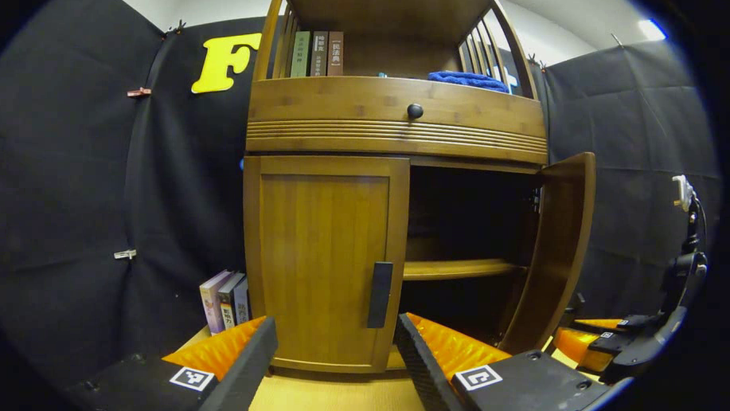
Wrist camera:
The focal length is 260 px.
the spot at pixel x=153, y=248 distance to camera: 76.9 centimetres
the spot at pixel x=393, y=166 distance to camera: 41.5 centimetres
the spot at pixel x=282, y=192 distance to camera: 41.6 centimetres
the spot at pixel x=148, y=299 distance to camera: 74.3 centimetres
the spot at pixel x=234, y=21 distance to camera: 75.9 centimetres
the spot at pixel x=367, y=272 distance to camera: 44.1 centimetres
